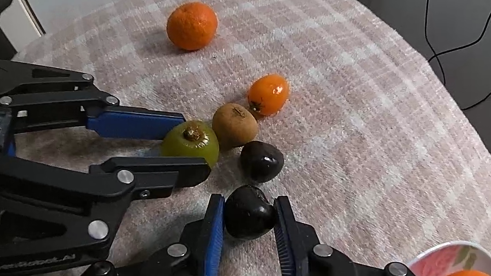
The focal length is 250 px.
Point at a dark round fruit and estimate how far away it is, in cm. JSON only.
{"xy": [248, 213], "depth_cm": 11.0}
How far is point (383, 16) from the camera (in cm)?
45.8
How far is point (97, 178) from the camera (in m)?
0.085
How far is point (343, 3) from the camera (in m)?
0.234
